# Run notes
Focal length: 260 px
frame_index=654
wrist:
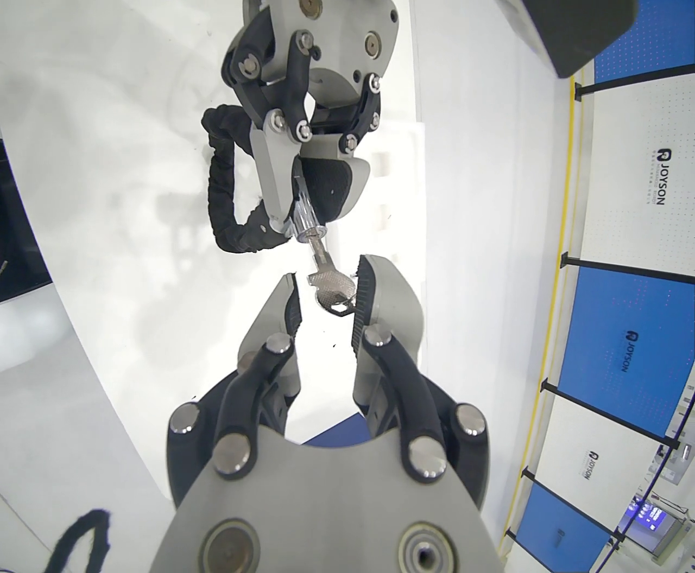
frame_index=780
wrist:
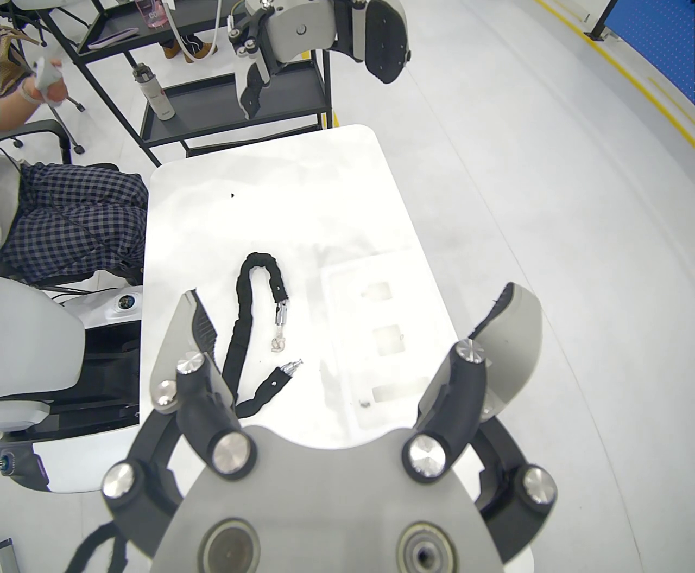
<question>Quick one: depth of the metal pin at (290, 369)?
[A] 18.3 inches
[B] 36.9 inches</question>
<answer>[A] 18.3 inches</answer>
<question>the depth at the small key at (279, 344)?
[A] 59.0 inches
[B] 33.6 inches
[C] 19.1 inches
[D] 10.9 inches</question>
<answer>[C] 19.1 inches</answer>
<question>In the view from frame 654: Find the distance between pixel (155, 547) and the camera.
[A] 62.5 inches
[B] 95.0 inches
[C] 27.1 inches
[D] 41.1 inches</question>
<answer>[D] 41.1 inches</answer>
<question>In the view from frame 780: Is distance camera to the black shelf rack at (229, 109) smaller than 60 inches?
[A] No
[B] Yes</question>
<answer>[B] Yes</answer>
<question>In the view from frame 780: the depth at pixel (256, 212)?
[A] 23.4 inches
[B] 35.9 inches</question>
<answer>[A] 23.4 inches</answer>
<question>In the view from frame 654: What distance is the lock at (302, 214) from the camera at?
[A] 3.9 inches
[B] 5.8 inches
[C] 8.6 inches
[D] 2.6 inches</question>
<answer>[B] 5.8 inches</answer>
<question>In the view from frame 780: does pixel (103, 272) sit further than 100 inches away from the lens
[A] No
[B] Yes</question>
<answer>[A] No</answer>
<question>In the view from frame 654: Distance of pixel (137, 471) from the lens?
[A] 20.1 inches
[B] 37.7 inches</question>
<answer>[B] 37.7 inches</answer>
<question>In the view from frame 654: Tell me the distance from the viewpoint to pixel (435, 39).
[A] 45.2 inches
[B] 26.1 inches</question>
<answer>[A] 45.2 inches</answer>
